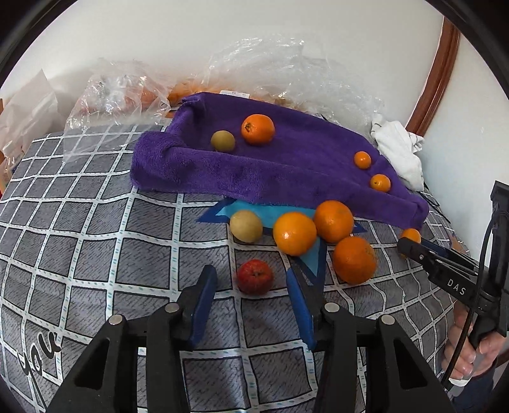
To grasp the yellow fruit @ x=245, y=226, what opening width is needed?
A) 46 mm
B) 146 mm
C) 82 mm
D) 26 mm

D

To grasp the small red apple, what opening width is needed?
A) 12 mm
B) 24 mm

B

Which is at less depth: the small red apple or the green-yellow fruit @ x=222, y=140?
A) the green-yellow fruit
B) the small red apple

B

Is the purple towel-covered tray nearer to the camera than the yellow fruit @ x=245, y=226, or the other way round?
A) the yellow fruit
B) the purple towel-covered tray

A

